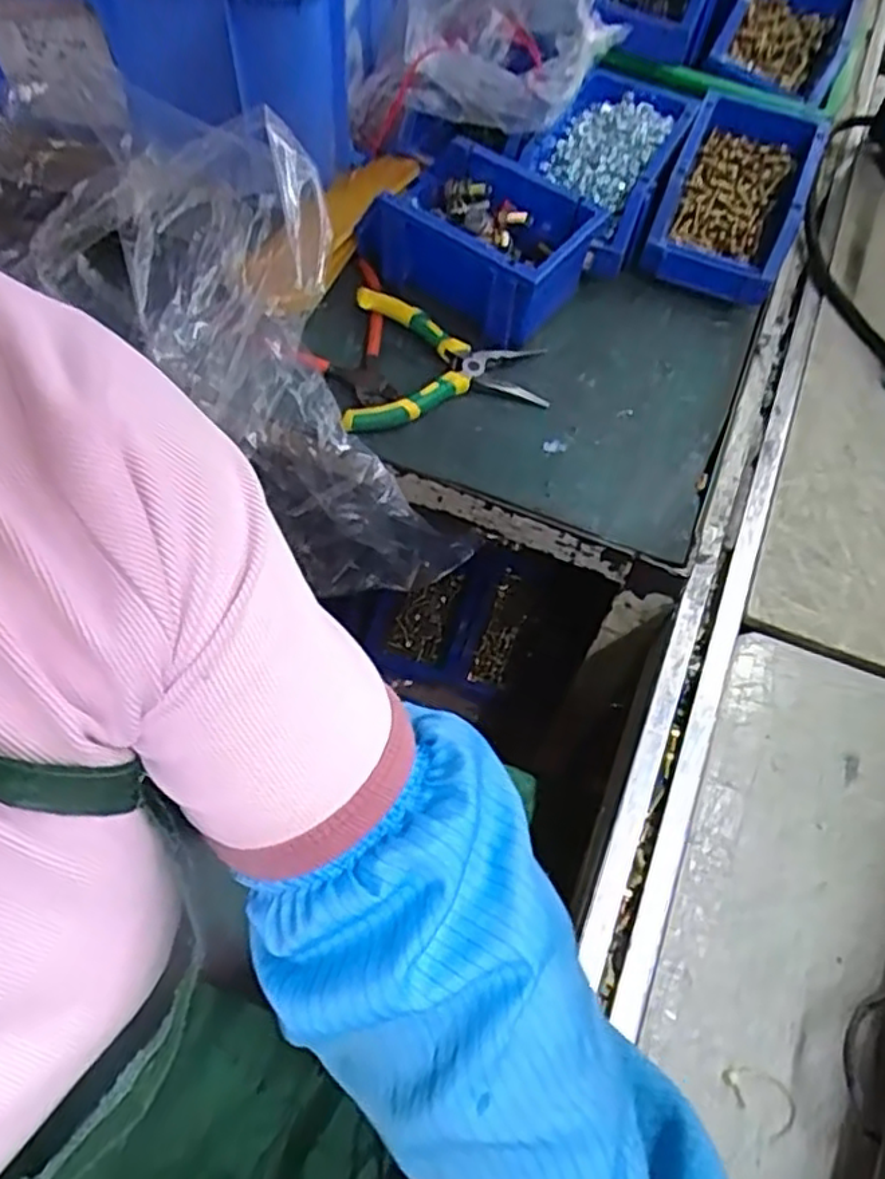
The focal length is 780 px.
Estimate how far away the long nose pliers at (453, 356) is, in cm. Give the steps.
Edge pixels: (351, 408), (547, 408)
Real size across the line of sight ~ 14.0 cm
Size in pixels = 547 - 351 = 196 px
Distance from the camera = focal length * real size / size in pixels = 780 * 14.0 / 196 = 55.7 cm
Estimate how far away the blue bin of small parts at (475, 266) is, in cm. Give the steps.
Edge pixels: (382, 194), (567, 300)
Real size across the line of sight ~ 16.1 cm
Size in pixels = sqrt((567 - 382)**2 + (300 - 194)**2) = 213 px
Distance from the camera = focal length * real size / size in pixels = 780 * 16.1 / 213 = 59.0 cm
